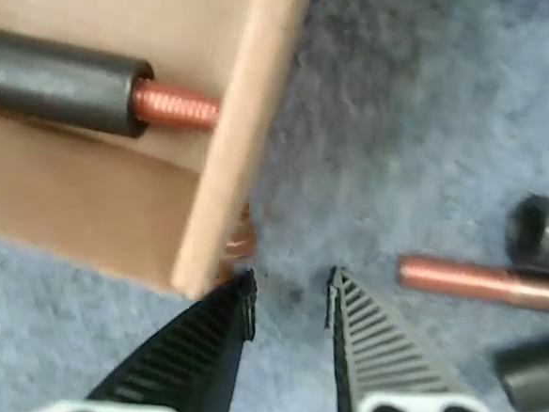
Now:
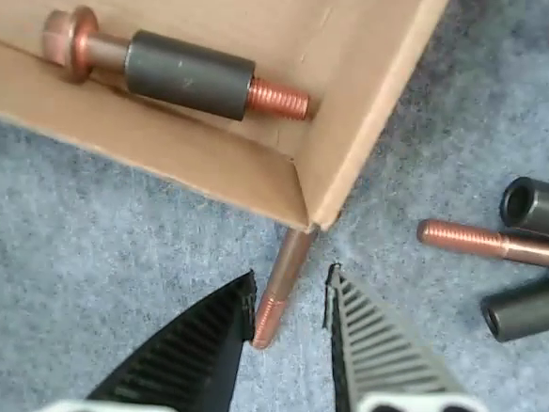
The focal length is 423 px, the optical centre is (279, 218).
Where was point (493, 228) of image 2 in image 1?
[498, 264]
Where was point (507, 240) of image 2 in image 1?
[517, 281]
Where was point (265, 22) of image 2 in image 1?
[161, 9]
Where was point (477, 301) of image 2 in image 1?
[486, 358]
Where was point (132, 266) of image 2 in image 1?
[51, 317]
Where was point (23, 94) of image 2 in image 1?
out of view
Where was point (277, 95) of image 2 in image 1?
[176, 102]
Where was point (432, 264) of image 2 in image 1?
[421, 312]
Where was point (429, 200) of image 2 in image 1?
[406, 230]
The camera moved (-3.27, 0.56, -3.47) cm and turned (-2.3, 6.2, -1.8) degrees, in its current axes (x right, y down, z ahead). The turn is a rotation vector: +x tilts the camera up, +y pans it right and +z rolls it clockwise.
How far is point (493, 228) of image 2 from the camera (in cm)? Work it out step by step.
Same point in image 1: (498, 264)
Lens distortion: small
With the camera's turn undone = (498, 264) rotated by (2.3, -6.2, 1.8) degrees = (441, 251)
Shift in x = 441 − 493 = -52 px
Pixels from centre = 441 − 279 = 162 px
Depth = (focal length × move right − pixels from centre × move ahead) / shift = (423 × (-3.27) − 162 × (-3.47)) / (-52) = (-1383.21 − (-562.14)) / (-52) = -821.07 / (-52) = 15.8 cm
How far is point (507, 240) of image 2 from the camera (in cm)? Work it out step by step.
Same point in image 1: (517, 281)
Lens distortion: small
With the camera's turn undone = (517, 281) rotated by (2.3, -6.2, 1.8) degrees = (457, 267)
Shift in x = 457 − 507 = -50 px
Pixels from centre = 457 − 279 = 178 px
Depth = (focal length × move right − pixels from centre × move ahead) / shift = (423 × (-3.27) − 178 × (-3.47)) / (-50) = (-1383.21 − (-617.66)) / (-50) = -765.55 / (-50) = 15.3 cm
